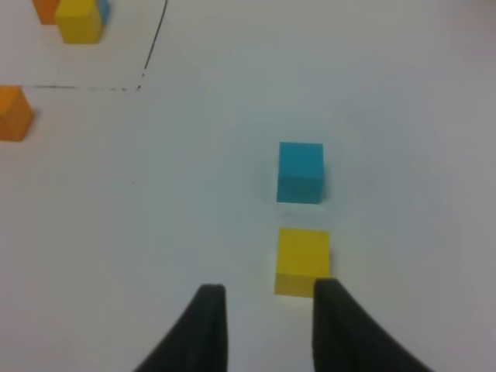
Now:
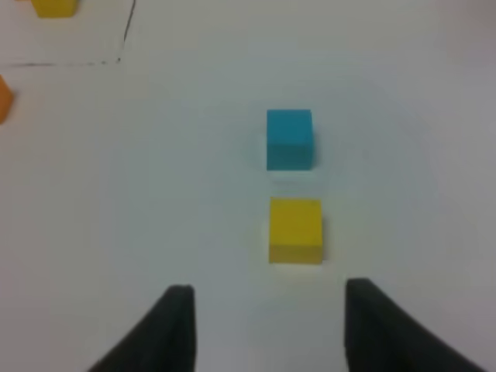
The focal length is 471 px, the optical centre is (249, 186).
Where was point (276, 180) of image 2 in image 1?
[285, 211]
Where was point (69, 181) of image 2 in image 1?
[82, 200]
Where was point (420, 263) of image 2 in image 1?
[426, 302]
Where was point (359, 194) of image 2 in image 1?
[366, 229]
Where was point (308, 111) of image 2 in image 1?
[320, 145]
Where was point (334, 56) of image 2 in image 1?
[347, 95]
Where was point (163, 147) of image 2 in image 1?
[176, 172]
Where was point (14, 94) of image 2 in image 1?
[35, 114]
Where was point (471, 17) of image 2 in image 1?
[482, 66]
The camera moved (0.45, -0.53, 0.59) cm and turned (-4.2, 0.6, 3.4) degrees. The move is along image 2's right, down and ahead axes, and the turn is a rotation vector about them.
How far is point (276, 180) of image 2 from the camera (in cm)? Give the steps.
In image 1: (285, 211)
Lens distortion: small
Without the rotation = (285, 211) rotated by (4.2, -0.6, -3.4) degrees = (280, 174)
Shift in y = 174 - 180 = -6 px, too small to triangulate
Depth ≈ 41.0 cm
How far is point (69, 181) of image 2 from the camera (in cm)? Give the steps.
In image 1: (82, 200)
Lens distortion: small
Without the rotation = (82, 200) rotated by (4.2, -0.6, -3.4) degrees = (77, 176)
Shift in x = 77 - 69 = 8 px, too small to triangulate
Depth ≈ 41.4 cm
